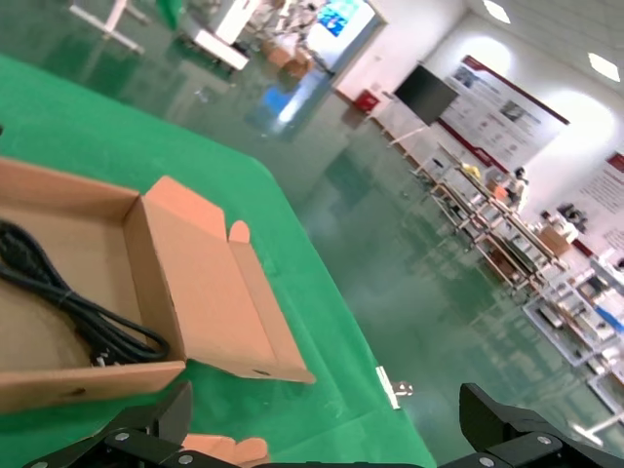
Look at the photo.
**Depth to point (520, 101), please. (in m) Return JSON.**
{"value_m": 5.44}

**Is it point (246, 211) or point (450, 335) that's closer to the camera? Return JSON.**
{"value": "point (246, 211)"}

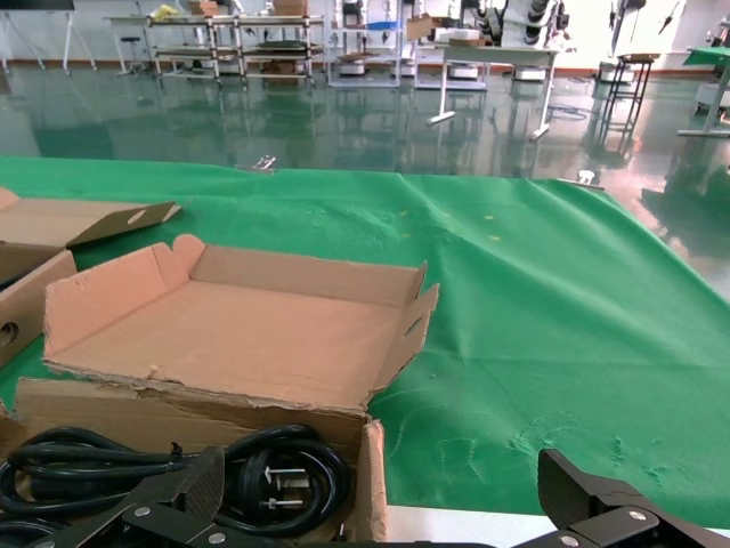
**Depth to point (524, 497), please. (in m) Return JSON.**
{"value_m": 0.26}

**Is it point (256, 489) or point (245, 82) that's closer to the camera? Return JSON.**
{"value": "point (256, 489)"}

